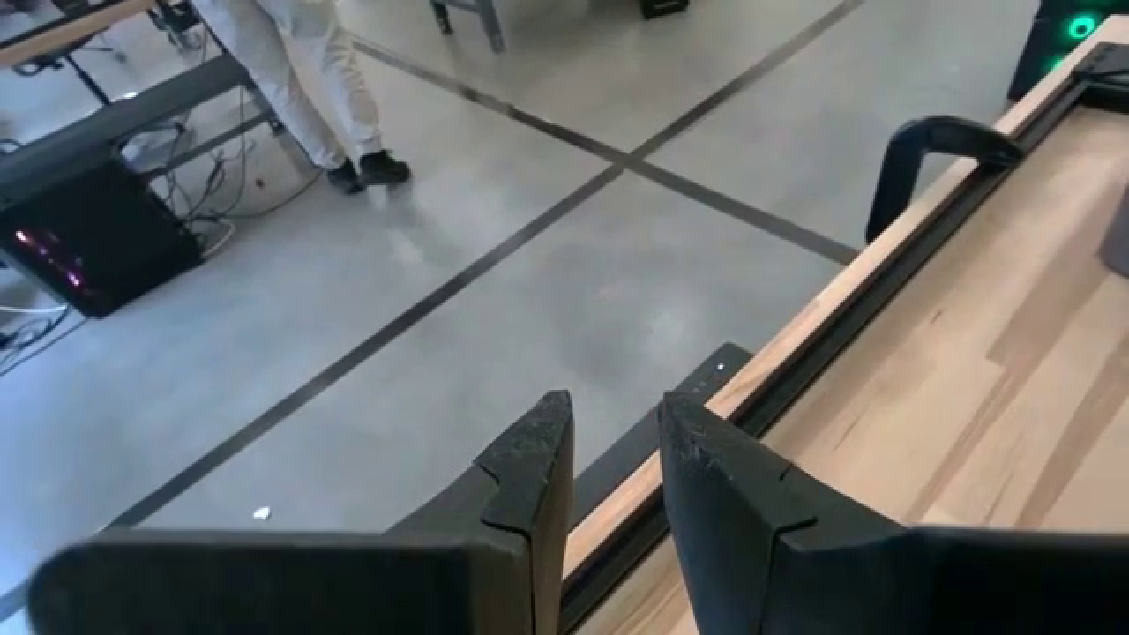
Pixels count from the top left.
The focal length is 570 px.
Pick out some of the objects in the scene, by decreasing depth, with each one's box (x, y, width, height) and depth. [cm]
1. black cable: [173, 153, 56, 71]; 284.9 cm
2. black computer tower: [0, 146, 201, 172]; 214.3 cm
3. black metal rail: [561, 44, 568, 587]; 51.7 cm
4. black clamp: [866, 116, 157, 127]; 51.2 cm

